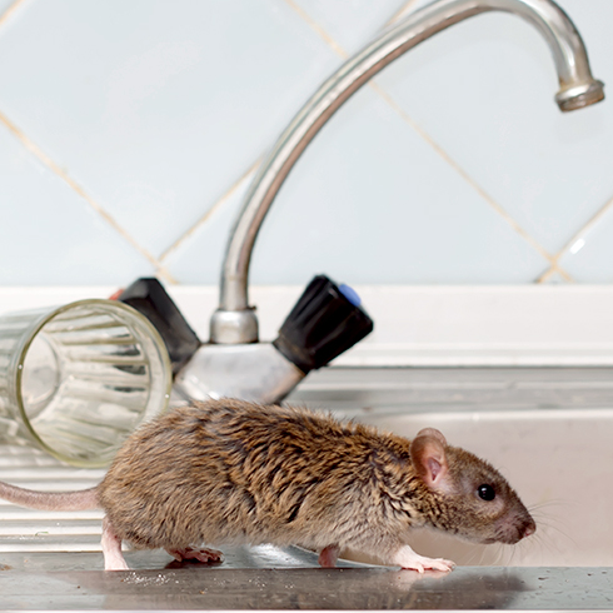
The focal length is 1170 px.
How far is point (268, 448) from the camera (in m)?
0.376
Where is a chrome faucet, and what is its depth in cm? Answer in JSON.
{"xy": [235, 308], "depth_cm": 52.2}
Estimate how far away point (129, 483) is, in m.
0.372
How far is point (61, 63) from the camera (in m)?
0.609
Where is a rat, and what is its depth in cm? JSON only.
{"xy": [269, 487], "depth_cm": 36.9}
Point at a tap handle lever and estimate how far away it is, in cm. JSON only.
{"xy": [322, 324], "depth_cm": 50.7}
